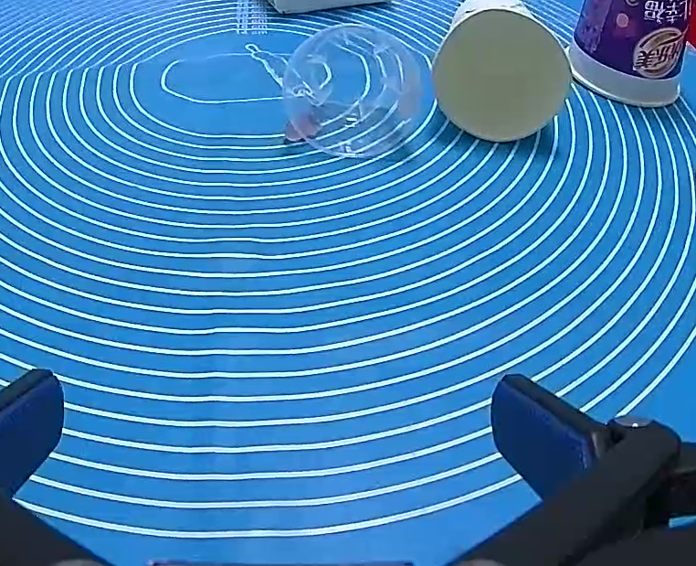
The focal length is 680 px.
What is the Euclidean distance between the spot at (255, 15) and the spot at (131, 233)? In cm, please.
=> 24.0 centimeters
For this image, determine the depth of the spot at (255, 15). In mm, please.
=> 446 millimeters
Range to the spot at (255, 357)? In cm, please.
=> 23.2 centimeters
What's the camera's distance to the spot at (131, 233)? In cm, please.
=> 27.4 centimeters
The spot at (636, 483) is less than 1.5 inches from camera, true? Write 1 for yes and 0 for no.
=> 0
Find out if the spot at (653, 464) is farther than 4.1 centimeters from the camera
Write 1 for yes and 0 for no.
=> 1
